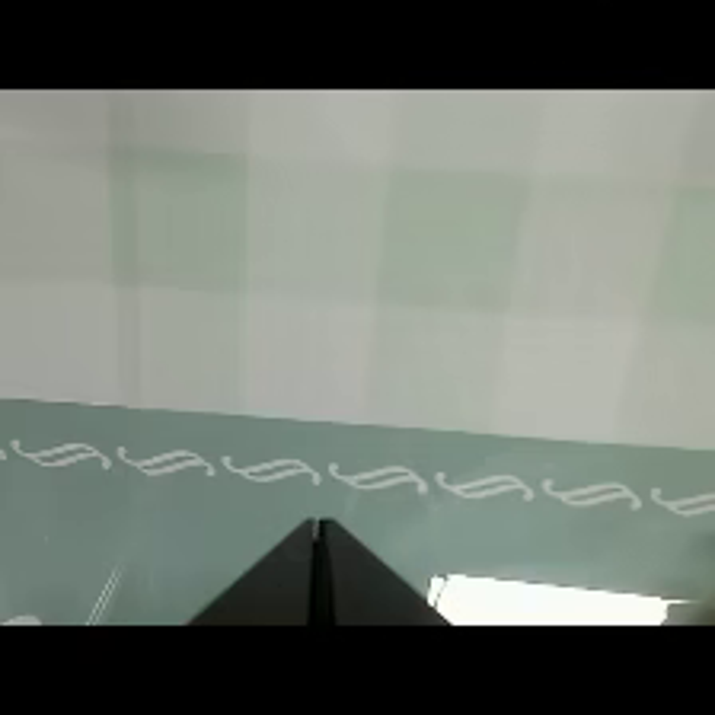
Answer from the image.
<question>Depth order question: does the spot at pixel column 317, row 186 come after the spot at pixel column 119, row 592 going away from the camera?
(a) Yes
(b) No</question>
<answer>b</answer>
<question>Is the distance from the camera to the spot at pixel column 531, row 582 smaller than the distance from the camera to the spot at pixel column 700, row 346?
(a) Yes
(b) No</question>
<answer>b</answer>
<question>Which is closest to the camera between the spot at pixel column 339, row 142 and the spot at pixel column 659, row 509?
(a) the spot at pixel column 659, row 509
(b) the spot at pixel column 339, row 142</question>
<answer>b</answer>
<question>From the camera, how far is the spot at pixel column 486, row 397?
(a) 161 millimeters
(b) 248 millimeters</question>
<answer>b</answer>
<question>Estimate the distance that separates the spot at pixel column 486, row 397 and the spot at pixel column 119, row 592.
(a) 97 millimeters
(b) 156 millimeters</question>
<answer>b</answer>
